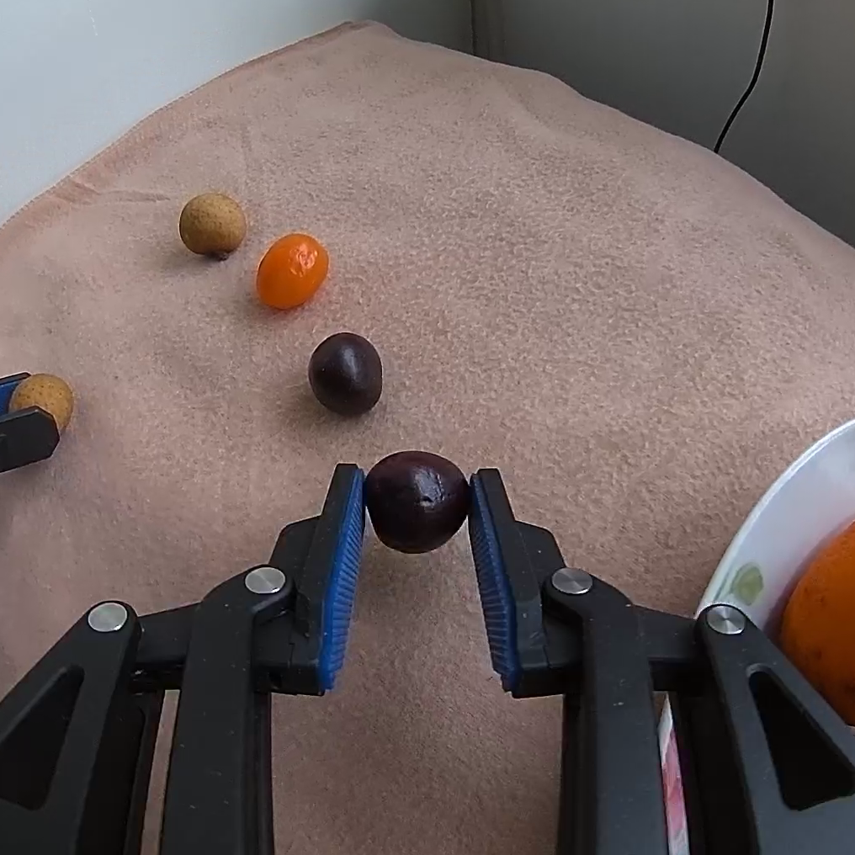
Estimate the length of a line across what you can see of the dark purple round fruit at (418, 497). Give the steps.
Actual span ≈ 2.4 cm
Endpoints: (403, 452), (436, 549)
Span in pixels = √((436 - 403)² + (549 - 452)²) = 102 px
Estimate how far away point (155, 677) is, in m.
0.063
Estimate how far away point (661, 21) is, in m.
0.289
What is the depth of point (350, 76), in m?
0.290
